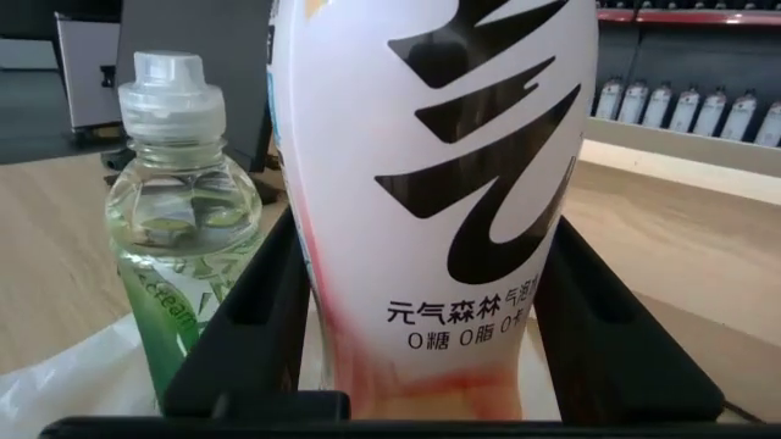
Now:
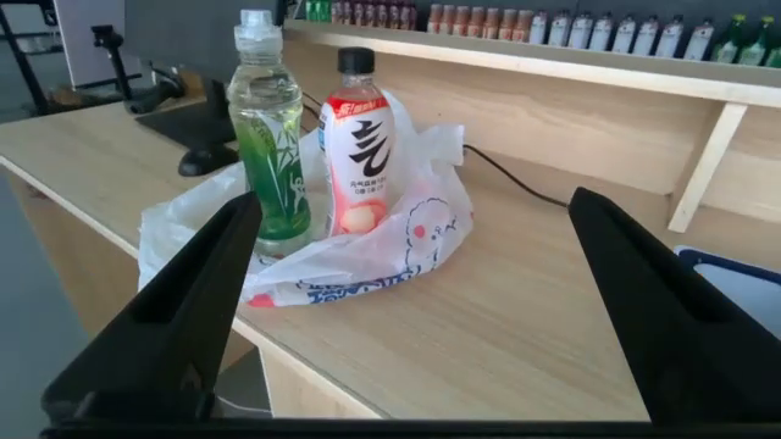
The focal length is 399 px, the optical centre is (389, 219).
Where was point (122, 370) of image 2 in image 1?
on the gripper
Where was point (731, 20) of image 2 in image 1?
out of view
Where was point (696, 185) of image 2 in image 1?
out of view
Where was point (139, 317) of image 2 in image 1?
on the gripper
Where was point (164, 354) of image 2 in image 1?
on the gripper
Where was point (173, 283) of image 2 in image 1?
on the gripper
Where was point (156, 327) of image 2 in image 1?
on the gripper
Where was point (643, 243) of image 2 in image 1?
on the gripper
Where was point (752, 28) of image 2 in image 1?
out of view
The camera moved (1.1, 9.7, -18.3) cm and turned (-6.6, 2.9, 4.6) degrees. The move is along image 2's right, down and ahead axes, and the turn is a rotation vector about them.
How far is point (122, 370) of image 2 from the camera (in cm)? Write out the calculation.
In image 1: it moves with the camera, so can't triangulate
Depth ≈ 6.3 cm
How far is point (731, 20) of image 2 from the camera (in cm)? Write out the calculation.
In image 1: out of view, so can't triangulate
Depth ≈ 150.4 cm
